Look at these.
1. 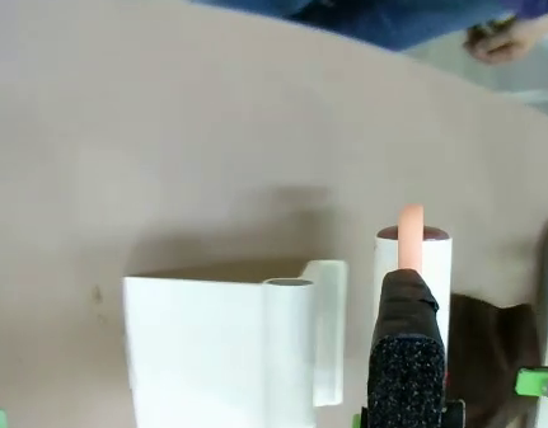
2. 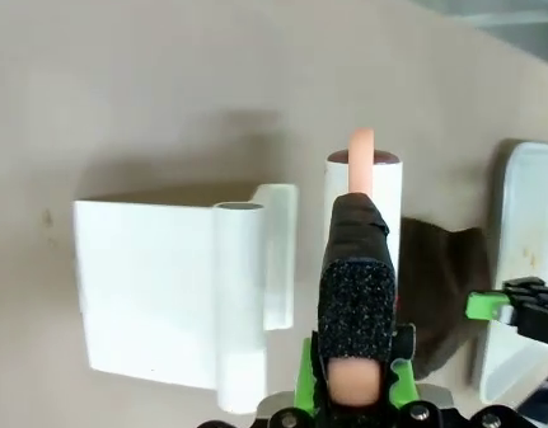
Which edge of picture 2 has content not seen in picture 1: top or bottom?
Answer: bottom
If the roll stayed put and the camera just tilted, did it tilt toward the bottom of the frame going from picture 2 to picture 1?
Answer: no
